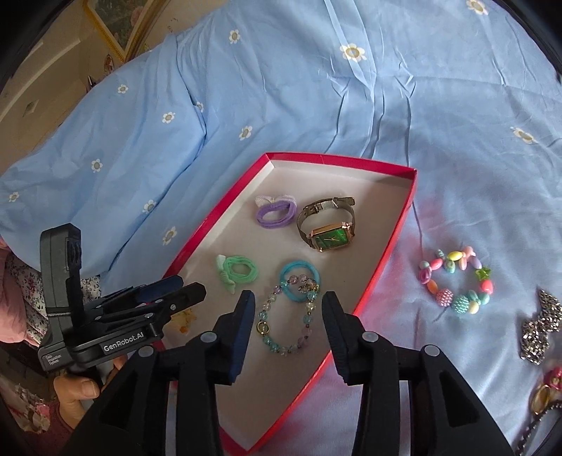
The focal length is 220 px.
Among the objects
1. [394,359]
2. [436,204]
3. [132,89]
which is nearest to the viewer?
[394,359]

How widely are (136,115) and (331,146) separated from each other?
0.694 m

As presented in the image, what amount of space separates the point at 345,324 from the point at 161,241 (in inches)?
16.60

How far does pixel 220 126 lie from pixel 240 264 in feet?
1.776

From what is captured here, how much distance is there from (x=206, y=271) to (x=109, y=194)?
530 millimetres

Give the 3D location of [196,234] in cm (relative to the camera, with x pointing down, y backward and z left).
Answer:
(-0.8, -25.7, 11.3)

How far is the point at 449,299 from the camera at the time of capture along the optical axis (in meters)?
0.118

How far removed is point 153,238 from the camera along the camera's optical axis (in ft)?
1.410

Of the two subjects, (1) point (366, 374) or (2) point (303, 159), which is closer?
(1) point (366, 374)

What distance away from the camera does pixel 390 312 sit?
13.8cm

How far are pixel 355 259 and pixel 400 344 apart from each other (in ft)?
0.267

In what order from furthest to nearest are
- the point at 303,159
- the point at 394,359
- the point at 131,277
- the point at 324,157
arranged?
1. the point at 131,277
2. the point at 303,159
3. the point at 324,157
4. the point at 394,359

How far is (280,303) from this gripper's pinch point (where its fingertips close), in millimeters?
57

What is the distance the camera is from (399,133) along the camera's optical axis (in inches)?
9.80

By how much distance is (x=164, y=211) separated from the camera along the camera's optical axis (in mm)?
485

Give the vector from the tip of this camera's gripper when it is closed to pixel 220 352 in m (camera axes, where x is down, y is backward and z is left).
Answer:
(0.007, 0.056, 0.027)

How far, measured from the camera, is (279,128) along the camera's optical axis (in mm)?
426

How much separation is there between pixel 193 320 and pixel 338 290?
0.515 feet

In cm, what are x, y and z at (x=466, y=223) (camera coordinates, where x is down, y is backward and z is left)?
(-1.6, -14.6, -16.6)

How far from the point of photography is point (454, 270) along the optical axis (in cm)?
13.0

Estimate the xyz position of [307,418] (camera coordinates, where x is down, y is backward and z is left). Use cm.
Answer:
(12.6, -11.5, -1.6)

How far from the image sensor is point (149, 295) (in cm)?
19.6

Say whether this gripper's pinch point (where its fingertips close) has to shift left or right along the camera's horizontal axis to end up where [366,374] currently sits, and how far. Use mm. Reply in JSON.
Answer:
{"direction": "right", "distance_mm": 28}

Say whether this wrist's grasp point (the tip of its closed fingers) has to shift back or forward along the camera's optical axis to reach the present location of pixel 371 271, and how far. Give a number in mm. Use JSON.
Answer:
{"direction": "forward", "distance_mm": 33}

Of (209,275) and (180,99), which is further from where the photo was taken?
(180,99)

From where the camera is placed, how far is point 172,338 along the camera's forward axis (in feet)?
0.681

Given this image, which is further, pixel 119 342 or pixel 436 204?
pixel 436 204
